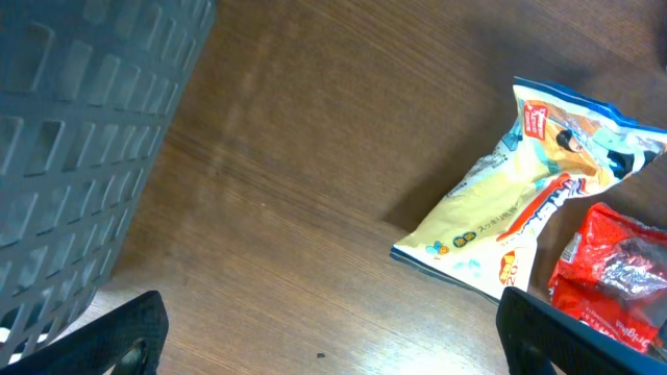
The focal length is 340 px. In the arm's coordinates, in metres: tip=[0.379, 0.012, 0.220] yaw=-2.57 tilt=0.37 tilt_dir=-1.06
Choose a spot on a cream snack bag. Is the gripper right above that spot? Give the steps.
Cream snack bag: pixel (573, 147)
Spot straight below the gripper: (327, 203)
Error right in the picture: about 0.172 m
Error up in the picture: about 0.052 m
Picture right, in the arm's axes = (cos(yaw), sin(yaw)) = (cos(-2.57), sin(-2.57)) = (-0.841, -0.541)
Picture up, in the arm's axes = (-sin(yaw), cos(yaw)) = (0.541, -0.841)
Move = error right * picture right + error up * picture up = 0.172 * (-0.841, -0.541) + 0.052 * (0.541, -0.841) = (-0.117, -0.137) m
Target = tip + move = (0.379, 0.012) + (-0.117, -0.137) = (0.262, -0.125) m
Distance to move = sqrt((-0.117)^2 + (-0.137)^2) = 0.180 m
Lined up (within 0.02 m)? 0.180 >= 0.02, so no
